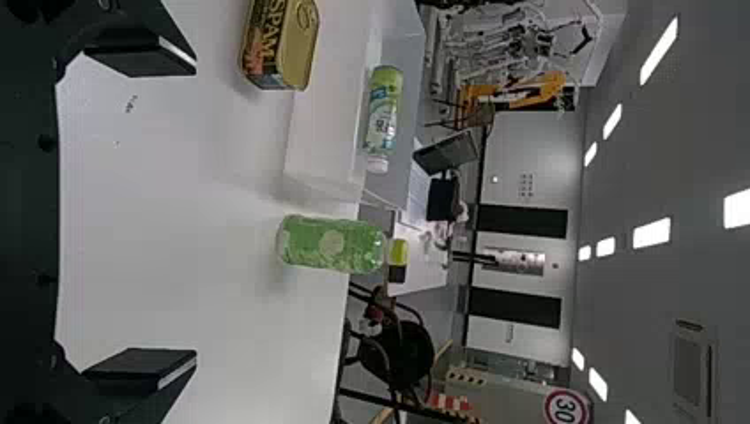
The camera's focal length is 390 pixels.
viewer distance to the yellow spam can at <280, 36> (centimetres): 36.1
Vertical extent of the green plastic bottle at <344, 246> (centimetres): 12.5
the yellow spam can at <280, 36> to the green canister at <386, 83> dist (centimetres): 31.7
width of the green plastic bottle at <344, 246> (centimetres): 5.6
